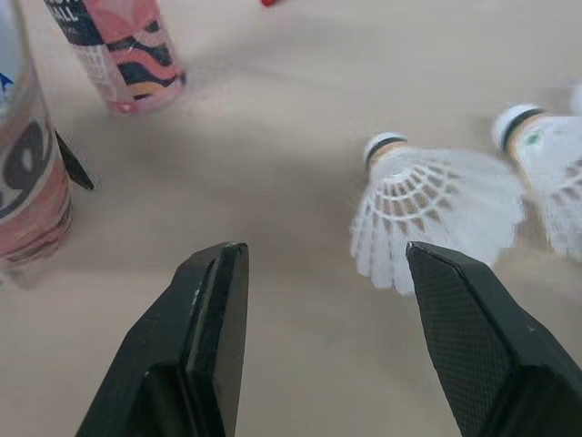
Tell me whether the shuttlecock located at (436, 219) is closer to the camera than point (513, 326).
no
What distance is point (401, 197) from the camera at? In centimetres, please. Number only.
18.0
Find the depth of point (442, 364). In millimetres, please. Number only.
80
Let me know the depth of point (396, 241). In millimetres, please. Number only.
169
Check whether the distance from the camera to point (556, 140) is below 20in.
yes
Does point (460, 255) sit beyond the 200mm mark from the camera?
no
